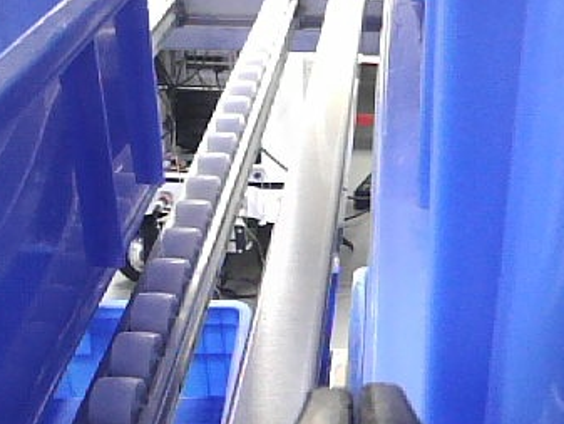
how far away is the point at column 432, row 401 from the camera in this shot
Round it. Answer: 12 cm
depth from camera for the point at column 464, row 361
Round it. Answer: 12 cm
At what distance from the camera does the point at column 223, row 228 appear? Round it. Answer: 49 cm
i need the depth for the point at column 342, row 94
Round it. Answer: 69 cm
